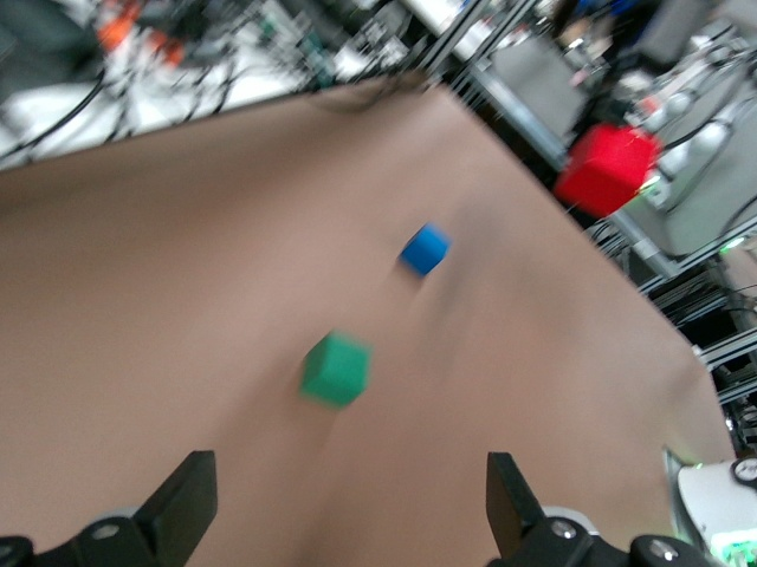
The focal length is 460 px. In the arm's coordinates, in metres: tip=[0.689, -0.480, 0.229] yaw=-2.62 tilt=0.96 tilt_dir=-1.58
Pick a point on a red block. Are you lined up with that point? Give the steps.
Red block: at (607, 169)
Spot straight below the gripper: (170, 562)
Gap right in the picture ≈ 0.149 m
Gap up in the picture ≈ 0.201 m
Picture right, in the arm's axes = (cos(yaw), sin(yaw)) = (cos(-2.62), sin(-2.62)) = (-0.867, -0.498)
Picture up, in the arm's axes = (-sin(yaw), cos(yaw)) = (0.498, -0.867)
Move = gap right · picture right + gap up · picture up = 0.149 · (-0.867, -0.498) + 0.201 · (0.498, -0.867) = (-0.029, -0.248) m
New position = tip + move = (0.689, -0.480) + (-0.029, -0.248) = (0.660, -0.728) m
Length of the move = √((-0.029)² + (-0.248)²) = 0.250 m
Lined up (within 0.02 m)? 0.250 ≥ 0.02, so no
